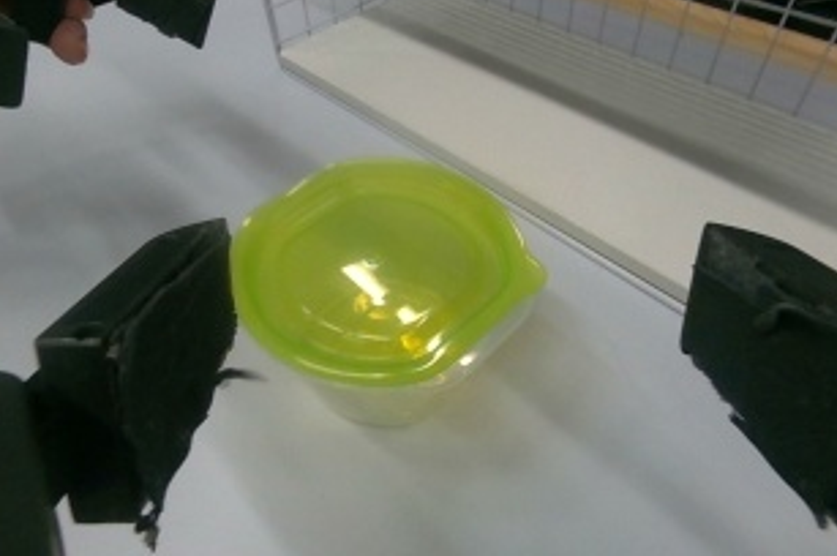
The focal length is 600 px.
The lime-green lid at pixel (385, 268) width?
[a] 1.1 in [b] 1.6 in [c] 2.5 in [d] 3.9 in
d
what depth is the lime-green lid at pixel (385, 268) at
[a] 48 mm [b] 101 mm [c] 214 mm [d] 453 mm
c
